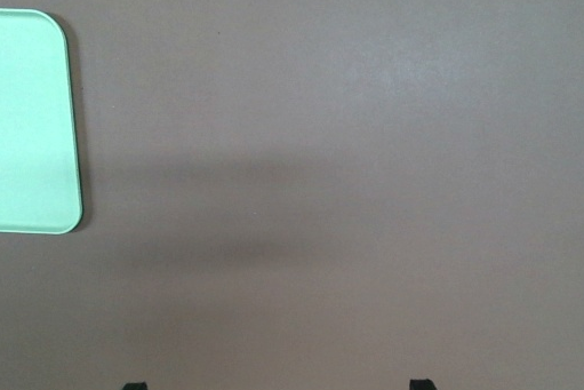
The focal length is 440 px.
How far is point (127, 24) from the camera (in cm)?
50.9
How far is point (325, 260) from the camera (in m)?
0.575
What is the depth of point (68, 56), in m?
0.521
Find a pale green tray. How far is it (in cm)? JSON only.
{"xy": [10, 178], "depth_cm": 56.3}
